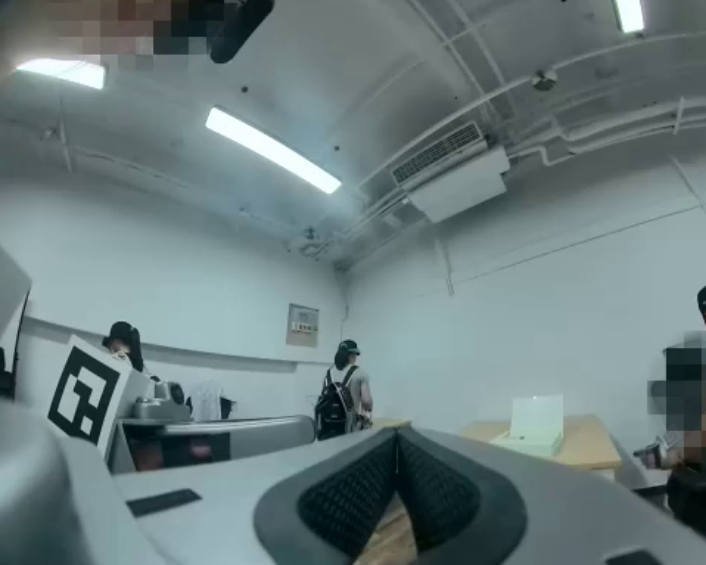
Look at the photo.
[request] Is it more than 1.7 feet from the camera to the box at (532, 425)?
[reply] Yes.
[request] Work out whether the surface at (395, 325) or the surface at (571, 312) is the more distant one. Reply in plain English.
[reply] the surface at (395, 325)
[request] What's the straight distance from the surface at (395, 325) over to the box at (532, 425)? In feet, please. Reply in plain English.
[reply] Just about 6.3 feet.
